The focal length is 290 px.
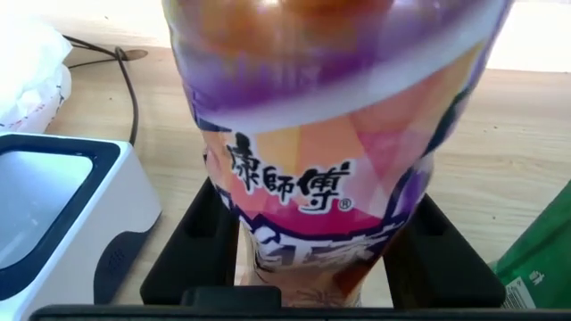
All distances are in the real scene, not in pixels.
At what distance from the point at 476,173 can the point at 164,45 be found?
1.555ft

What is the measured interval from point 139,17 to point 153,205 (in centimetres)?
39.5

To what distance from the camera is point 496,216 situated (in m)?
0.221

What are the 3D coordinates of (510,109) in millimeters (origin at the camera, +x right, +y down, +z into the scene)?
(260, -62, 337)

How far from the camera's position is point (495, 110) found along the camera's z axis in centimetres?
33.5

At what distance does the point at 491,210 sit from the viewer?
225 mm

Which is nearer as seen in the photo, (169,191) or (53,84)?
(169,191)

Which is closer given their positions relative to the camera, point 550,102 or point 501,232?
point 501,232

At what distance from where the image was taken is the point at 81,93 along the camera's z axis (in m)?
0.360

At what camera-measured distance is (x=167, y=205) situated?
0.746 feet

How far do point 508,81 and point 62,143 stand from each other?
0.489 metres

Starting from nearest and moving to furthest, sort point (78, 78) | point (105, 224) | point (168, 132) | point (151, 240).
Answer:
point (105, 224)
point (151, 240)
point (168, 132)
point (78, 78)

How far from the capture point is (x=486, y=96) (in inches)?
14.07

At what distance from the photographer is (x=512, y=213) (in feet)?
0.731

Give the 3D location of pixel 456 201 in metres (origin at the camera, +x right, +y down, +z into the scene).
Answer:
(0.134, 0.031, 0.230)

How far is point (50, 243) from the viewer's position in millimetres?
121

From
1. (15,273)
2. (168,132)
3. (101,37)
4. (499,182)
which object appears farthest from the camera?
(101,37)

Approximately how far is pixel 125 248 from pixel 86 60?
15.37 inches

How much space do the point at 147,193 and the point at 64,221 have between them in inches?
2.31

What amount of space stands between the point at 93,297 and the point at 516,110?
42.8 cm

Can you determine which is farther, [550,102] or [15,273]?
[550,102]

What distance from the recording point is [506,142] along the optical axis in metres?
0.290

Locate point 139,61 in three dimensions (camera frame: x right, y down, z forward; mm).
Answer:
(-219, -152, 435)
